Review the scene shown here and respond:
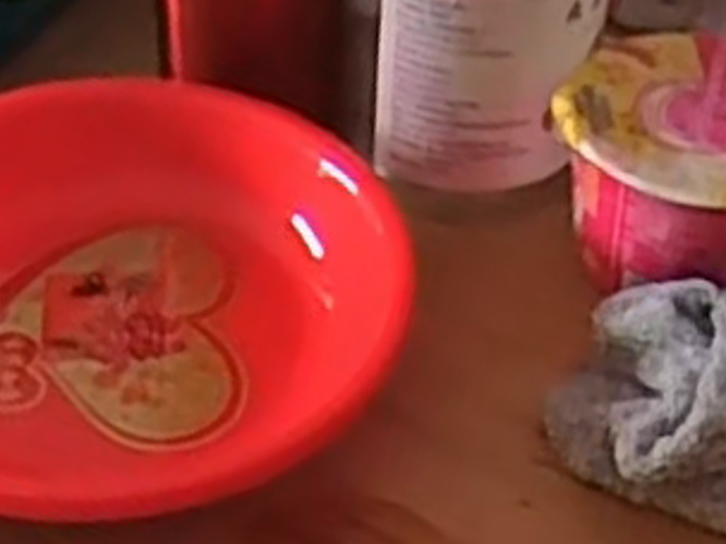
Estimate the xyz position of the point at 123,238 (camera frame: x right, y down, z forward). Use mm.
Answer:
(-84, -12, 557)

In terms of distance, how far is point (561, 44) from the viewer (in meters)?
0.553

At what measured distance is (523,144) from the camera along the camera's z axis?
577 millimetres

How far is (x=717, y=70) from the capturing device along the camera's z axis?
0.561 metres

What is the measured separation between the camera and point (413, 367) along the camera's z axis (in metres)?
0.528

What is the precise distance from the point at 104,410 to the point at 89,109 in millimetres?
114

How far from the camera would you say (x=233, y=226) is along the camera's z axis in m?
0.563

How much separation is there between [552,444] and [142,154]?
0.584 feet

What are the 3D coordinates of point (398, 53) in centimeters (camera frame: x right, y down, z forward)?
(1.3, -7.7, 55.0)

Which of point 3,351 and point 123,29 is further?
point 123,29

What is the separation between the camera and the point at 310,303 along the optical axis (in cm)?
50.8

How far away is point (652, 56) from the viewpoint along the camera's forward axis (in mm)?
567

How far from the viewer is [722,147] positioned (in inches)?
21.11

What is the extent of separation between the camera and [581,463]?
1.665 ft

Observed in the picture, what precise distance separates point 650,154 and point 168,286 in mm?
171

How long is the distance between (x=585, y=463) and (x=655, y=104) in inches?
5.18

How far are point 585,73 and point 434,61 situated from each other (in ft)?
0.179

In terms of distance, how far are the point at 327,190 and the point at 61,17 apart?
236 millimetres

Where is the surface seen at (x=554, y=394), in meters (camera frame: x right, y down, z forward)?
(0.064, 0.041, 0.525)
